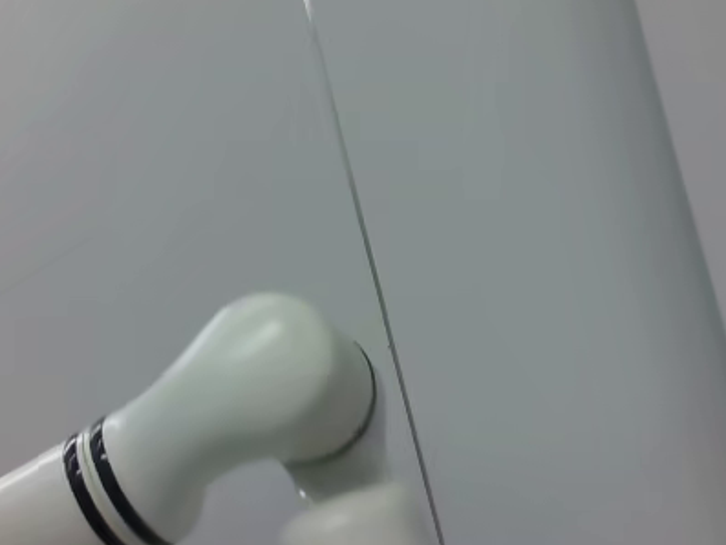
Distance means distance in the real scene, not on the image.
How far does point (180, 289) sit from point (50, 242)?
distance from point (50, 242) to point (180, 289) is roughly 11.0 centimeters

Estimate, in the real 3D scene, the distance from point (183, 6) to point (317, 262).
Point (183, 6) and point (317, 262) sit about 23.9 centimeters from each other.

Measure how far point (341, 258) and point (430, 42) are from each other.
The Euclidean distance from point (341, 258) to point (430, 42) measures 19.5 centimeters.

Find the distance between point (50, 242) and the camera.
From where the picture was taken, point (50, 242) is about 88.1 centimeters away.

How far does the camera sit from point (183, 6)?
From the lens, point (183, 6) is about 91.4 centimeters away.

Distance of point (180, 289) from the lens?
In camera coordinates, point (180, 289) has a depth of 88.0 centimeters.

What distance is point (86, 375) from the camera at?
Point (86, 375) sits 86.7 centimeters from the camera.

